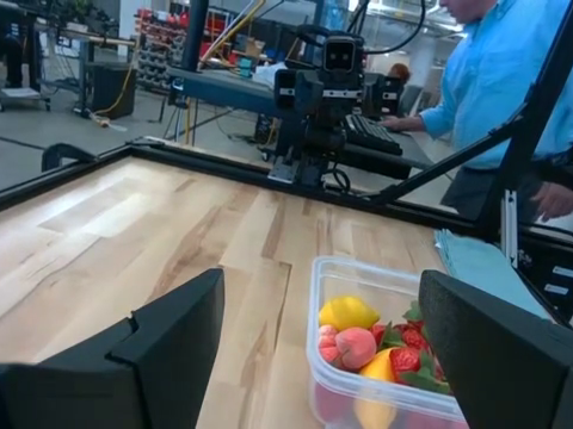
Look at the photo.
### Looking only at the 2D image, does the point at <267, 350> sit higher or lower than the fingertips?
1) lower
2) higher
1

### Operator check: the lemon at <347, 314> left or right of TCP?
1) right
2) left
1

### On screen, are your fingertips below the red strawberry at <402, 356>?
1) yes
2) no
2

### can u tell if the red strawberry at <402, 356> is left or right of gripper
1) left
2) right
2

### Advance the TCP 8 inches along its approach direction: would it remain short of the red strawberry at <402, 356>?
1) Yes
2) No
2

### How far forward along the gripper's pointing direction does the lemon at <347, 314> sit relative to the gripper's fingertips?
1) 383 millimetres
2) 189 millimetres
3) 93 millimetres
2

